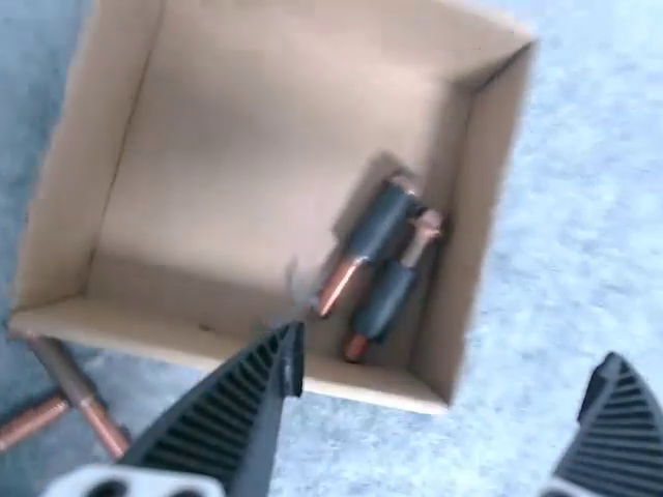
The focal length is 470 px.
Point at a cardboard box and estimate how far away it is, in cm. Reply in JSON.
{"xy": [224, 128], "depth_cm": 22.1}
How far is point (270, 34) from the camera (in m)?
0.225
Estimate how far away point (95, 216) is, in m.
0.203
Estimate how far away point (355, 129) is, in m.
0.229
